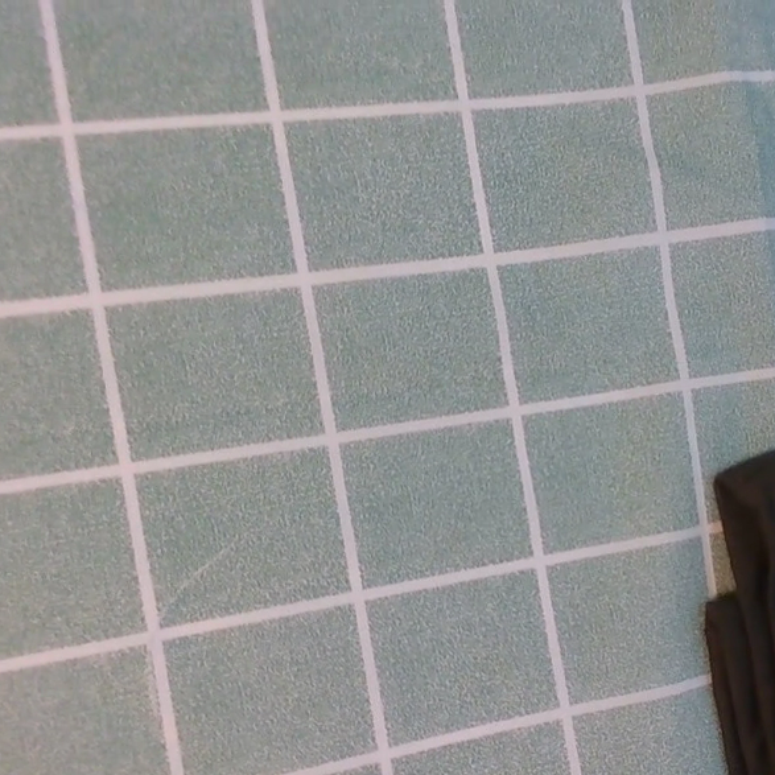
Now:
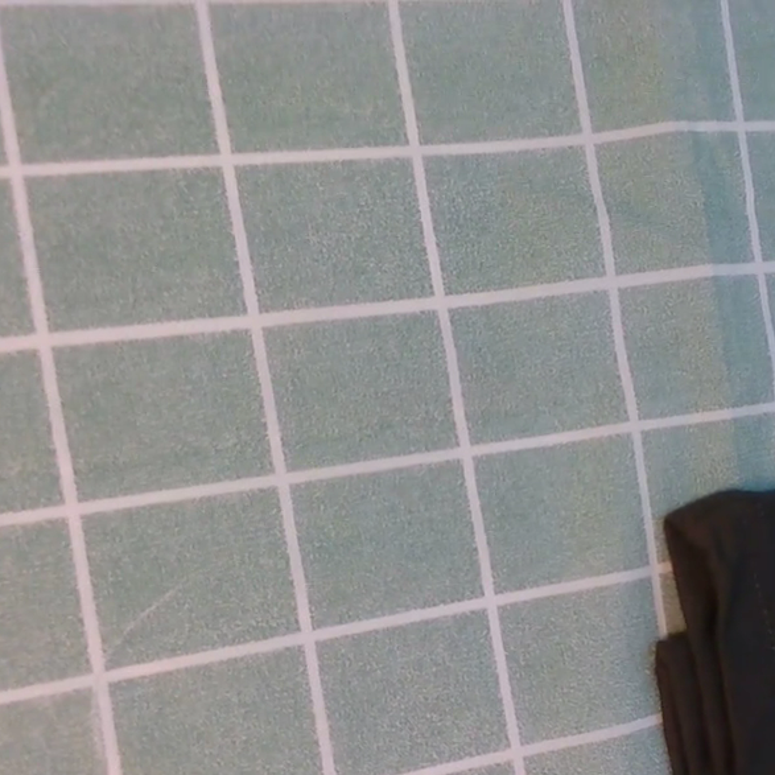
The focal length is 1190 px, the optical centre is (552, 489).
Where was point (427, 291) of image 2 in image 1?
[476, 248]
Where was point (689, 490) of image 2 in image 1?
[740, 449]
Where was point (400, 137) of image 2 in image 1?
[449, 91]
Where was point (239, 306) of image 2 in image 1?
[289, 265]
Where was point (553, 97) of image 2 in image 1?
[604, 48]
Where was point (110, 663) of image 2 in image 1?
[164, 621]
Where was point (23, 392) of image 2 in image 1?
[76, 352]
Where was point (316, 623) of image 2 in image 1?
[366, 583]
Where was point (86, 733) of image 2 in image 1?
[141, 690]
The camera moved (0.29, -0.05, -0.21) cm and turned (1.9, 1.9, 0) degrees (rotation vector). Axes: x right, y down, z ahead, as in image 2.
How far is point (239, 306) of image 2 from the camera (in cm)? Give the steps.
Same point in image 1: (289, 265)
Lens distortion: small
Without the rotation = (289, 265) rotated by (-1.9, -1.9, 0) degrees = (249, 304)
Disparity in x = 249 - 239 = 10 px
Pixels from centre = 249 - 552 = -303 px
Depth = (focal length · move right - pixels from centre · move ahead) / disparity = (1190 · 0.29 - (-303) · (-0.21)) / 10 = (345.1 - 63.63) / 10 = 281.47 / 10 = 28.1 cm
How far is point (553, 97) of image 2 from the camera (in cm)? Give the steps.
Same point in image 1: (604, 48)
Lens distortion: small
Without the rotation = (604, 48) rotated by (-1.9, -1.9, 0) degrees = (564, 93)
Disparity in x = 564 - 553 = 11 px
Pixels from centre = 564 - 552 = 12 px
Depth = (focal length · move right - pixels from centre · move ahead) / disparity = (1190 · 0.29 - 12 · (-0.21)) / 11 = (345.1 - (-2.52)) / 11 = 347.62 / 11 = 31.6 cm
